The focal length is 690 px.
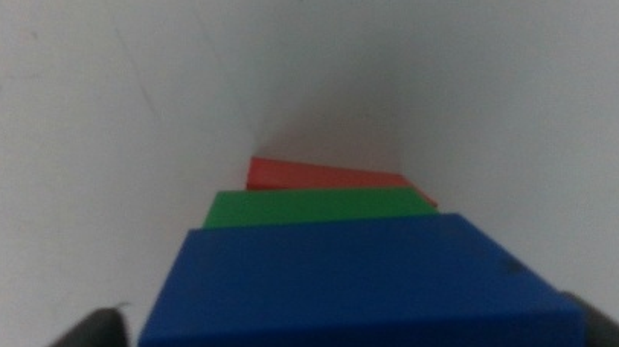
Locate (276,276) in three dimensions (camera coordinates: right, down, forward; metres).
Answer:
(-0.006, 0.018, 0.119)

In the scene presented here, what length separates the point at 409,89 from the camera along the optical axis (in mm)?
224

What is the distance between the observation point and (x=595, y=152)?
0.231 meters

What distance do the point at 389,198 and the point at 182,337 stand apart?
11.9cm

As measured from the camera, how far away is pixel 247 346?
9.0 cm

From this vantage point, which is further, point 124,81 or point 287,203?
point 124,81

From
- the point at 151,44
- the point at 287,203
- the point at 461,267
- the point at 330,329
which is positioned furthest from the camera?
the point at 151,44

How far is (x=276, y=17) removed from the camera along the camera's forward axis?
8.56 inches

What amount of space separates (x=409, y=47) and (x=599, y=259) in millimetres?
98

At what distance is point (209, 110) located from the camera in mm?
221

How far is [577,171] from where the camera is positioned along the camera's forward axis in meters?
0.231

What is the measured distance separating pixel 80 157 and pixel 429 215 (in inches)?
4.44

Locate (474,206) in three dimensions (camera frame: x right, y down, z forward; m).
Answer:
(0.055, 0.011, 0.231)

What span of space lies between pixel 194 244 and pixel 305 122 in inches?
3.36

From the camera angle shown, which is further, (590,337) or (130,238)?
(130,238)

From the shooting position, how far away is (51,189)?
222 mm

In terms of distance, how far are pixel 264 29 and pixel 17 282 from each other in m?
0.115

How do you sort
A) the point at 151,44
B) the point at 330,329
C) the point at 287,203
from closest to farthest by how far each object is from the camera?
the point at 330,329, the point at 287,203, the point at 151,44

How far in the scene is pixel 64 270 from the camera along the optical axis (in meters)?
0.226

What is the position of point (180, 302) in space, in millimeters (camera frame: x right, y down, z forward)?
(-20, 20, 106)

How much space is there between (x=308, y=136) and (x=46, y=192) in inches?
3.38

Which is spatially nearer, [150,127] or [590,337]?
[590,337]

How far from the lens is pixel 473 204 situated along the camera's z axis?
231mm
